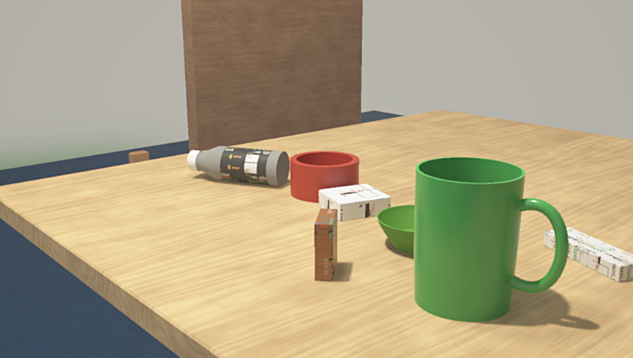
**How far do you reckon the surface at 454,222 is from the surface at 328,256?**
14 centimeters

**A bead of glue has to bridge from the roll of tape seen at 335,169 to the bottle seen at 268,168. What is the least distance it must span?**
2 centimeters

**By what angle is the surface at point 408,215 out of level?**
60 deg

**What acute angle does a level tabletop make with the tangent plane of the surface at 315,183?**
90 deg

